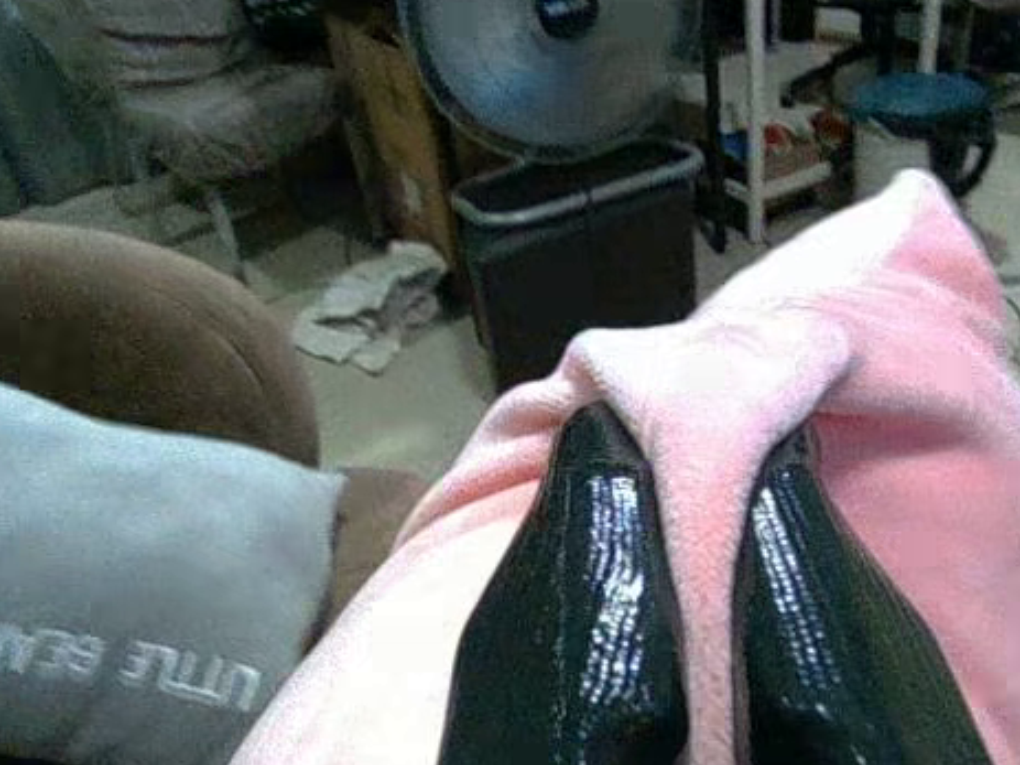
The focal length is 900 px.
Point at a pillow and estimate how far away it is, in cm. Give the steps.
Pixel: (111, 587)
Opposite edges: (58, 760), (108, 425)
Size in pixels = sqrt((108 - 58)^2 + (760 - 425)^2) = 339 px
Real size: about 19.9 cm
Depth = focal length * real size / size in pixels = 900 * 19.9 / 339 = 52.8 cm
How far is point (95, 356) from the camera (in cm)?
68.2
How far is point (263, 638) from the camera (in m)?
0.54
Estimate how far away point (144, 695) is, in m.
0.51
